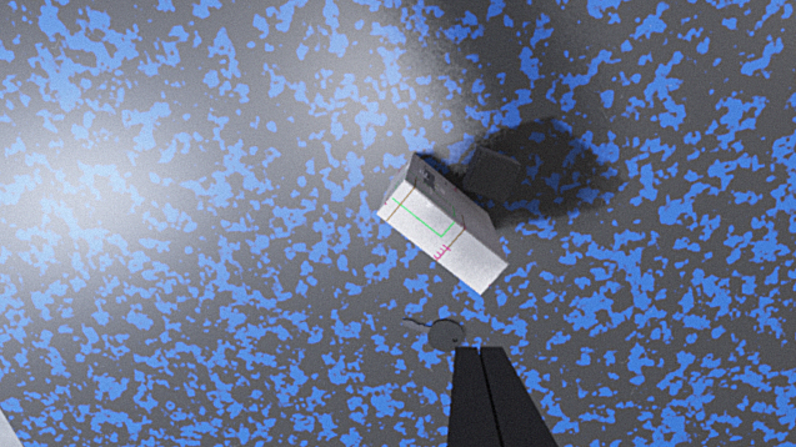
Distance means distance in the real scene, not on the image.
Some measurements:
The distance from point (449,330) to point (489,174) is 5.2 inches.
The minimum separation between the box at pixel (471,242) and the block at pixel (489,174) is 0.2 inches.
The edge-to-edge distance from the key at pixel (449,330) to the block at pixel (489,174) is 4.2 inches.
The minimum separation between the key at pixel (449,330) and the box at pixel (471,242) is 2.8 inches.
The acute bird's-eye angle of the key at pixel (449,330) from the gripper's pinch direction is 22 degrees.
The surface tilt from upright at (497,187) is 90 degrees.
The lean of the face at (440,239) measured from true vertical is 90 degrees.
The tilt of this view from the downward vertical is 17 degrees.
